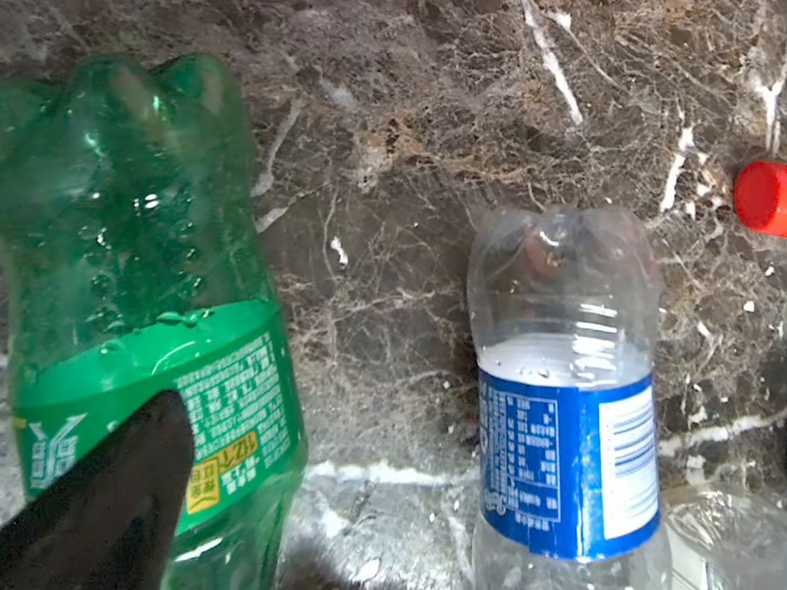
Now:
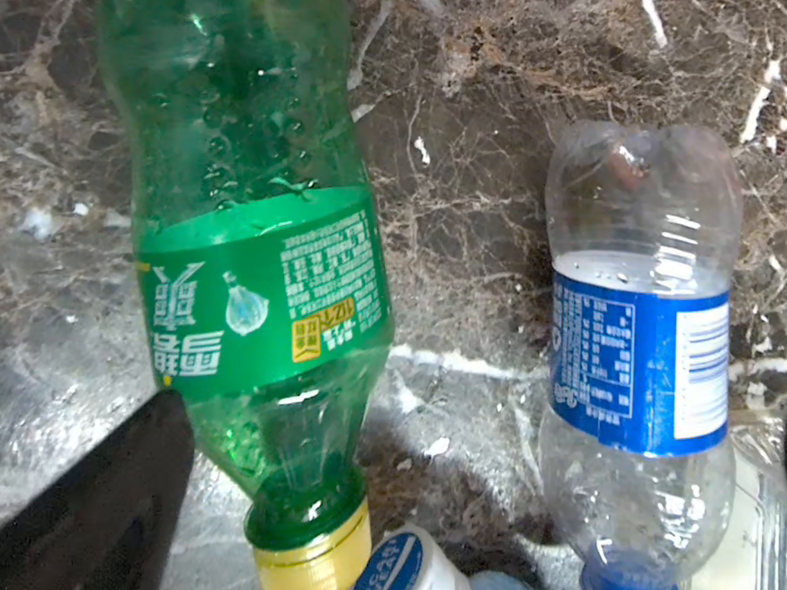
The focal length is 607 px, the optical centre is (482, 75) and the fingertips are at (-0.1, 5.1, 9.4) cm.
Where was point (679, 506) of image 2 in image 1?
out of view
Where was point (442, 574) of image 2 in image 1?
out of view
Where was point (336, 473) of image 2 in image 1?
out of view
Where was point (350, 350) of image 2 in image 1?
[257, 485]
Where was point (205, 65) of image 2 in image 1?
[89, 196]
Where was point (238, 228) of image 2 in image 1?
[125, 372]
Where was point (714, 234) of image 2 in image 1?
[632, 318]
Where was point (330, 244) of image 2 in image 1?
[229, 376]
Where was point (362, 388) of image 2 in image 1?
[277, 522]
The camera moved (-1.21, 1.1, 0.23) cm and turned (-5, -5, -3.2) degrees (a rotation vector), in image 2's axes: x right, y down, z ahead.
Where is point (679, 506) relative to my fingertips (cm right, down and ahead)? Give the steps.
Match in image 1: out of view, so can't triangulate
Depth by eye: about 17.5 cm
Right of the camera: about 5.7 cm
Down from the camera: about 11.7 cm
Offset = (right, down, depth) - fingertips = (5.7, 11.7, 17.5) - (-0.1, 5.1, 9.4) = (5.8, 6.6, 8.1) cm
Would the fingertips close on that exact spot? no
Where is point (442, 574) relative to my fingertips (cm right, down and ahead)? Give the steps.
Match in image 1: out of view, so can't triangulate
Depth by eye: about 17.0 cm
Right of the camera: about -1.1 cm
Down from the camera: about 13.1 cm
Offset = (right, down, depth) - fingertips = (-1.1, 13.1, 17.0) - (-0.1, 5.1, 9.4) = (-1.0, 8.0, 7.6) cm
Would the fingertips close on that exact spot? no
